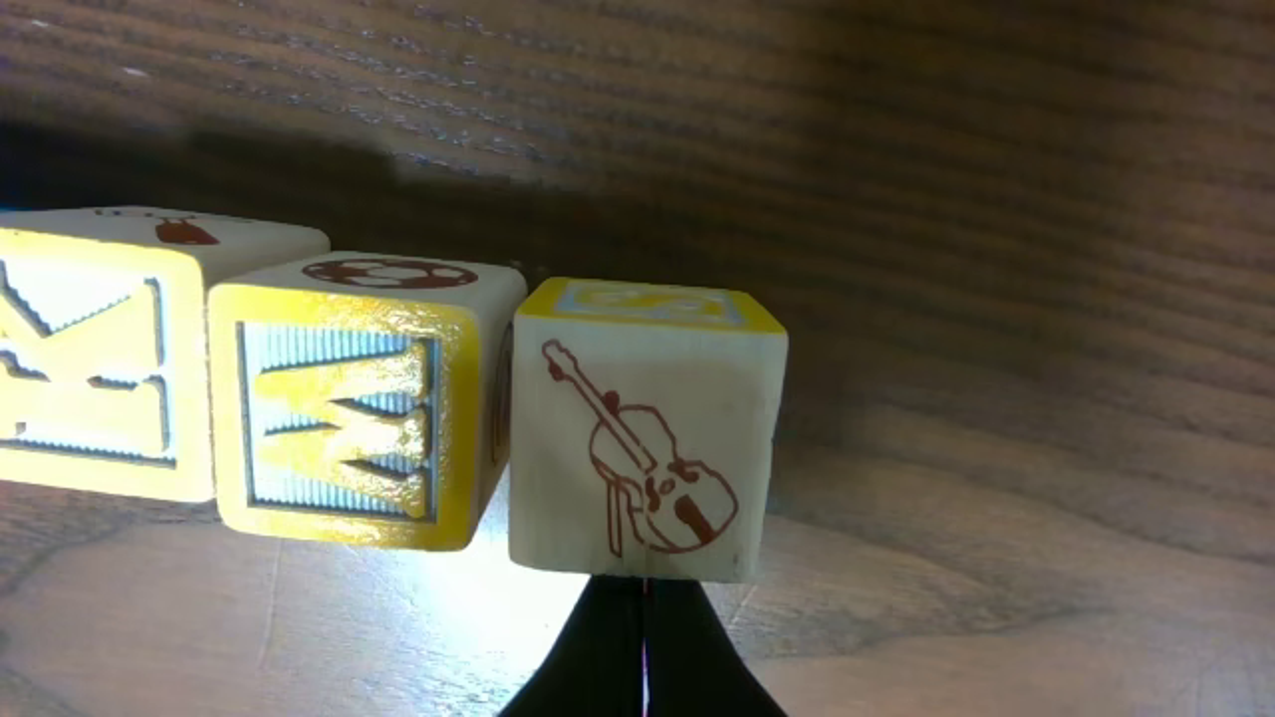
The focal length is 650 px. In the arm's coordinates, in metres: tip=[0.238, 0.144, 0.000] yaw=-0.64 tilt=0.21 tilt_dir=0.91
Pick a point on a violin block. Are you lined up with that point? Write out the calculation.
Violin block: pixel (648, 431)
Going straight down, the gripper lands at: (630, 546)
Gap right in the picture ≈ 0.003 m
Gap up in the picture ≈ 0.031 m
Picture right, in the arm's axes = (cos(yaw), sin(yaw)) = (cos(-0.64), sin(-0.64)) = (0.802, -0.597)
Picture up, in the arm's axes = (-sin(yaw), cos(yaw)) = (0.597, 0.802)
Move = gap right × picture right + gap up × picture up = 0.003 × (0.802, -0.597) + 0.031 × (0.597, 0.802) = (0.021, 0.023) m
Goal = tip + move = (0.238, 0.144) + (0.021, 0.023) = (0.259, 0.167) m
Distance to move = √(0.021² + 0.023²) = 0.031 m
Lined up (within 0.02 m)? 0.031 ≥ 0.02, so no
